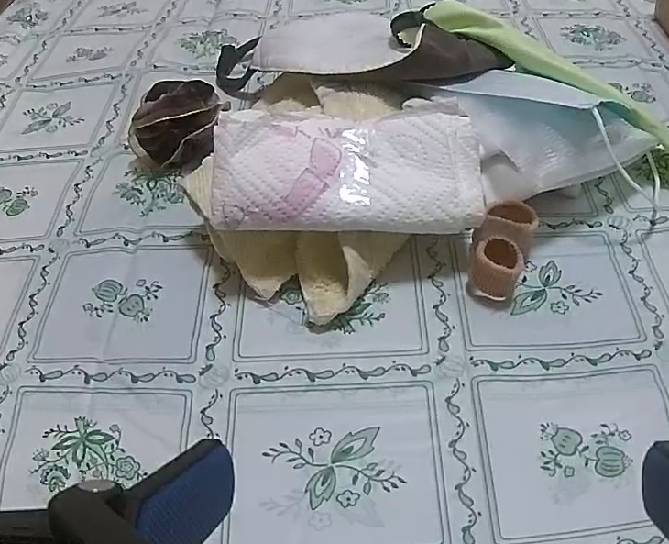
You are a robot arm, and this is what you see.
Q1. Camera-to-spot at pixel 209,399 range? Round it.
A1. 28 centimetres

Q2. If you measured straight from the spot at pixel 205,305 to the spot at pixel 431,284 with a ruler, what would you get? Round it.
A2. 11 centimetres

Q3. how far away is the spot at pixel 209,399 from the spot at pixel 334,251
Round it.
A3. 9 centimetres

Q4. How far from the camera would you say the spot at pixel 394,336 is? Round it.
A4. 30 centimetres

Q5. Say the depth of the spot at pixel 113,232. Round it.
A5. 36 centimetres

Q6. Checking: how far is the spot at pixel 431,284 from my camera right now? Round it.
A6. 31 centimetres

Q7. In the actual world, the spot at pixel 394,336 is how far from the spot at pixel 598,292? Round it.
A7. 10 centimetres

